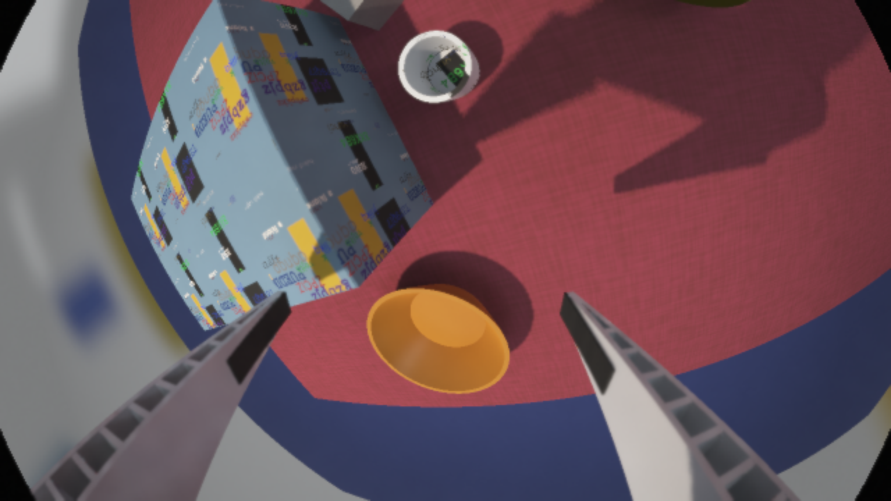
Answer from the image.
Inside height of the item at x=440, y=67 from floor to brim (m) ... 0.03
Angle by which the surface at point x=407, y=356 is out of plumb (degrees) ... 30
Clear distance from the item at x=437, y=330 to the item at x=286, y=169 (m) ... 0.04
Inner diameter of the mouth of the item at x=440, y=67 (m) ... 0.03
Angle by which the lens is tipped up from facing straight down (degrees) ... 33
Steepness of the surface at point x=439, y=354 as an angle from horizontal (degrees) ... 59
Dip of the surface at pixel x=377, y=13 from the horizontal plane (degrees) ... 90
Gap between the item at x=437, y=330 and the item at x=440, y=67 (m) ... 0.11
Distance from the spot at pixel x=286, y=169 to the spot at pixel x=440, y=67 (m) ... 0.11
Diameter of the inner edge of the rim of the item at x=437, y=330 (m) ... 0.10
